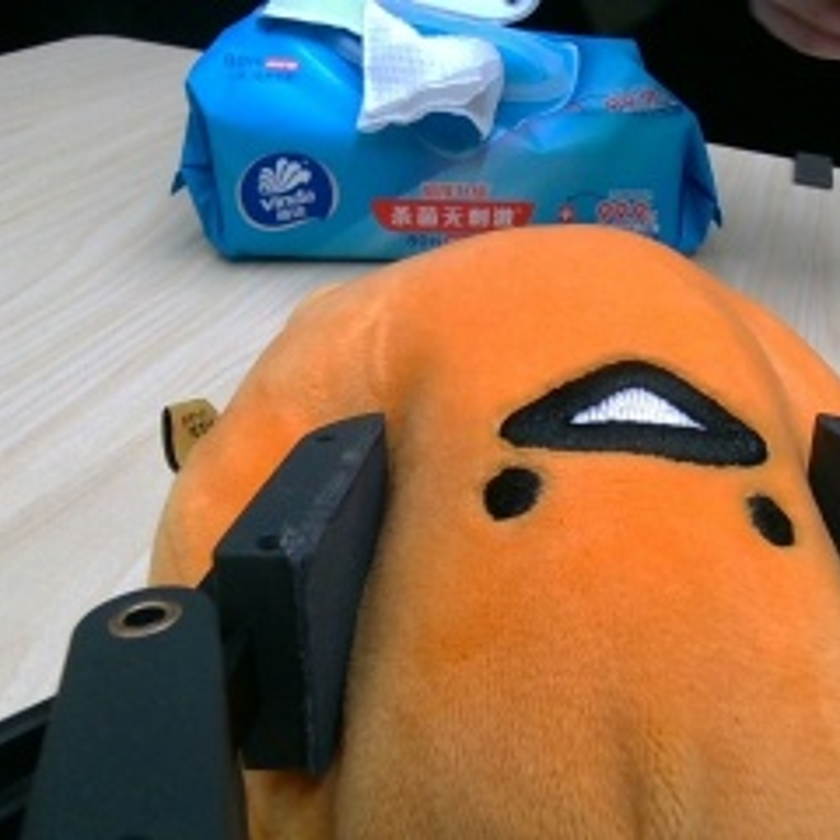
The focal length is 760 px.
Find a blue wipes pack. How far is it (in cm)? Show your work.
Position in the image: (404, 127)
Edge pixels: (187, 129), (698, 129)
Apparent span = 698 - 187 = 511 px
Physical span ≈ 19.1 cm
Depth = focal length × physical span / apparent span = 760 × 19.1 / 511 = 28.4 cm
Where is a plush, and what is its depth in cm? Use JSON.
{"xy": [617, 673], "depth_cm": 7.1}
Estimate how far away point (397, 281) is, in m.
0.133
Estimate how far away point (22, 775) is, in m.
0.063
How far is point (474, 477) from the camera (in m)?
0.088
